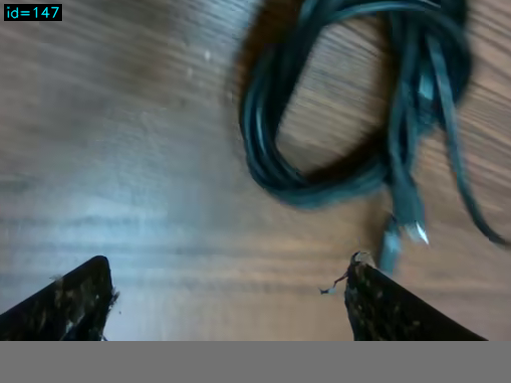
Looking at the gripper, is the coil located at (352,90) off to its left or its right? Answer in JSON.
{"estimate": "right"}
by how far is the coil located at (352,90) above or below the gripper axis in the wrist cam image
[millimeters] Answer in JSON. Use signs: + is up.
{"up_mm": 33}
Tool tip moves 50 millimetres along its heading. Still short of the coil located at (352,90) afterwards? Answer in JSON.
{"estimate": true}
